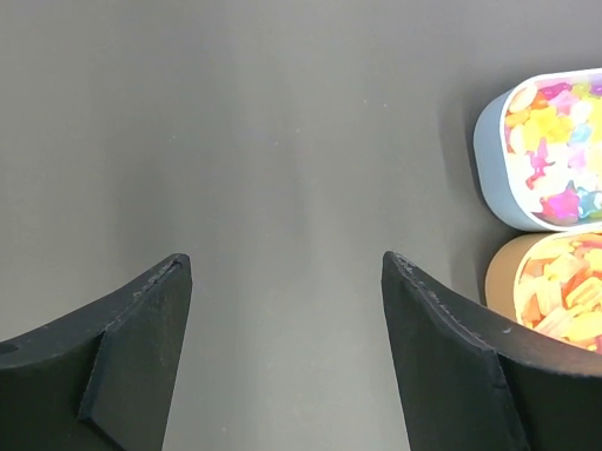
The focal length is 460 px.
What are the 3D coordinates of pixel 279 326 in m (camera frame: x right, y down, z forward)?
(-0.014, 0.067, 0.307)

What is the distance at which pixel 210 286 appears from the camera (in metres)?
0.301

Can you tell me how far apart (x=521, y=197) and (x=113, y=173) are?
267 millimetres

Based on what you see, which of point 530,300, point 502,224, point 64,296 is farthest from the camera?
point 502,224

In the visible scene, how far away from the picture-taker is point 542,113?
0.315m

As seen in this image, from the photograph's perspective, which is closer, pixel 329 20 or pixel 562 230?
pixel 562 230

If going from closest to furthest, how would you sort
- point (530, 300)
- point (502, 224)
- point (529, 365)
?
point (529, 365), point (530, 300), point (502, 224)

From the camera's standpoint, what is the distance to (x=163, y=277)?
0.394ft

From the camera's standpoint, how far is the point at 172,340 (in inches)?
4.99

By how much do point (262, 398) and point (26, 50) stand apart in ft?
0.908

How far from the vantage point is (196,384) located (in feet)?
0.974

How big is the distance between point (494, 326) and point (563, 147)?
28.3 cm

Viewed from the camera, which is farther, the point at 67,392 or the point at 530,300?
the point at 530,300

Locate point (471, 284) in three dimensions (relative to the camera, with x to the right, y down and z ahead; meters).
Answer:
(0.119, 0.041, 0.329)

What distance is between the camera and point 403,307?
0.404ft

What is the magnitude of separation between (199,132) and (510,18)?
24.7 cm

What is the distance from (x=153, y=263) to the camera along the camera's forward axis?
0.296 meters

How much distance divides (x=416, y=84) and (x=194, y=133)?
161mm

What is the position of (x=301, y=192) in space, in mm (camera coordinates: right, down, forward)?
(0, -23, 313)

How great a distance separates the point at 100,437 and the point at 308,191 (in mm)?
244

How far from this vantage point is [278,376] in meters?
0.305

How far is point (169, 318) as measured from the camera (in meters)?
0.123

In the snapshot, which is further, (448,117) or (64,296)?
(448,117)
